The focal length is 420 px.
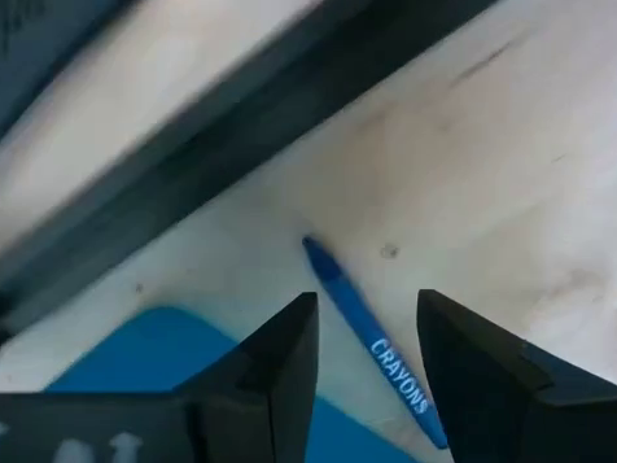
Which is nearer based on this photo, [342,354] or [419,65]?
[419,65]

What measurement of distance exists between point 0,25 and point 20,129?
23 millimetres

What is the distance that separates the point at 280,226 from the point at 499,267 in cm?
6.1

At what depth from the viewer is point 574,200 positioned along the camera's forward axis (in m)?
0.103

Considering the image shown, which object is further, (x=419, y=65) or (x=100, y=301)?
(x=100, y=301)

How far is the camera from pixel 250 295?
0.406 ft

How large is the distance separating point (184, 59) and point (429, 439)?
136 mm

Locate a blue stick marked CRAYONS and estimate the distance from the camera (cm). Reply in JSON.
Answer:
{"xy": [354, 317], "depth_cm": 11.9}

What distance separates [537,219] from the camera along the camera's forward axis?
4.18 inches

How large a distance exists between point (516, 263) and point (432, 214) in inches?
1.10

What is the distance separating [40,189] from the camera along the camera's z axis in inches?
4.42

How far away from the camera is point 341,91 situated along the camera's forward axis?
0.091 metres

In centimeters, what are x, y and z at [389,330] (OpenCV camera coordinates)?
(2.4, 2.9, 12.4)

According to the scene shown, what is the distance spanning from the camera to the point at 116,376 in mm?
130

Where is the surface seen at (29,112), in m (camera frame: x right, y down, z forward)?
(-0.069, -0.029, 0.106)

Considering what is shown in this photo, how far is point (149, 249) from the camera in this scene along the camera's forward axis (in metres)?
0.121

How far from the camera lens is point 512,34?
0.090 m

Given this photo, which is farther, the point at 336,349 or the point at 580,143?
the point at 336,349
